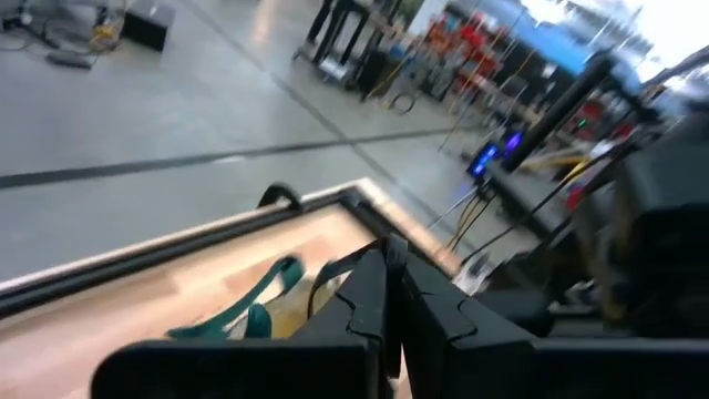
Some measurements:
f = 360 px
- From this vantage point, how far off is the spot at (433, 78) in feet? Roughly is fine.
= 15
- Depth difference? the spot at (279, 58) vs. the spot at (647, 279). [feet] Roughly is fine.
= 13
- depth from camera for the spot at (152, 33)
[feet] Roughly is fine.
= 9
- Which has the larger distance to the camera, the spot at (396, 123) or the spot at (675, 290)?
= spot at (396, 123)
